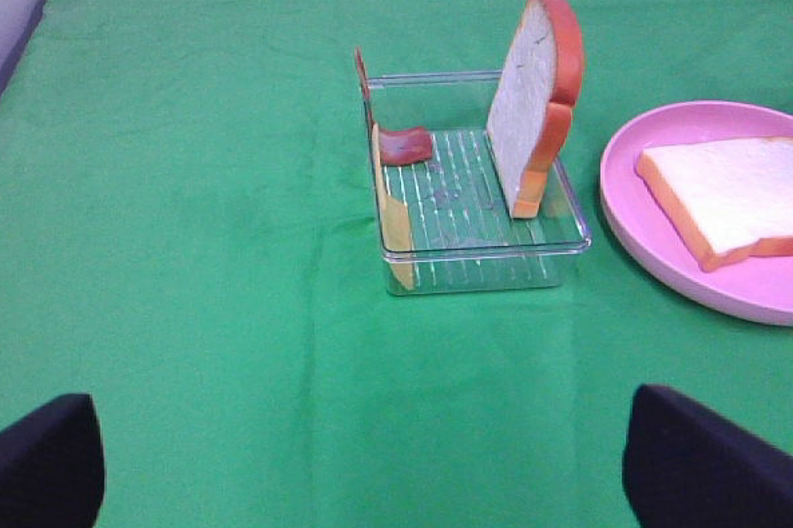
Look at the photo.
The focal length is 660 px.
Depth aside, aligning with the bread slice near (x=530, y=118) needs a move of 11.8 cm to the right and 0.5 cm up.
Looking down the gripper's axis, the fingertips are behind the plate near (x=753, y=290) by 29.8 cm.
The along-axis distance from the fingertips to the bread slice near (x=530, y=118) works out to 34.6 cm.
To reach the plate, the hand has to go right.
